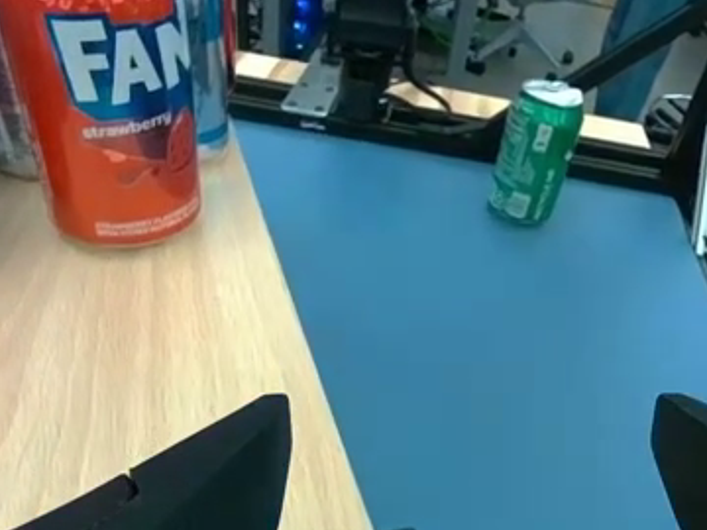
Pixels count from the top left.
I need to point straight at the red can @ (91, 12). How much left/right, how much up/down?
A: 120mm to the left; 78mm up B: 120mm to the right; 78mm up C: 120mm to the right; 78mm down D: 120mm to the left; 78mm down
A
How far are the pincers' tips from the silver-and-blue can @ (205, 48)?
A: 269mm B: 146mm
A
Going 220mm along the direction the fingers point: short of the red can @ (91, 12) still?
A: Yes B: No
B
